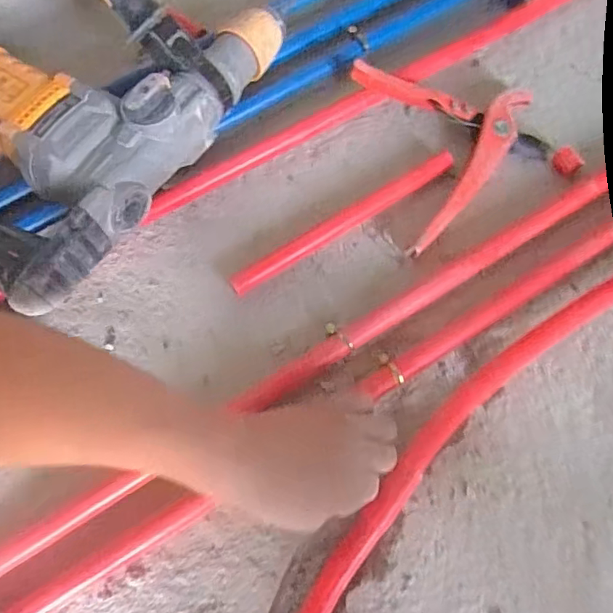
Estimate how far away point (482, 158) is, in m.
0.472
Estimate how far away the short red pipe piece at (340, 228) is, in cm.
48.4
